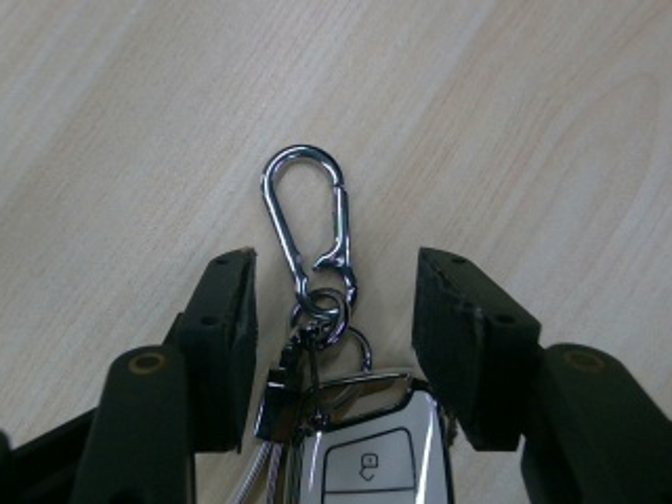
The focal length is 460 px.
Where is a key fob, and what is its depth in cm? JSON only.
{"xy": [370, 456], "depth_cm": 10.3}
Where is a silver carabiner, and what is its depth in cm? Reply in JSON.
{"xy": [332, 259], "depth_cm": 11.8}
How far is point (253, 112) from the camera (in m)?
0.125
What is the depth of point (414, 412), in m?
0.104
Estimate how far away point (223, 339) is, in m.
0.069
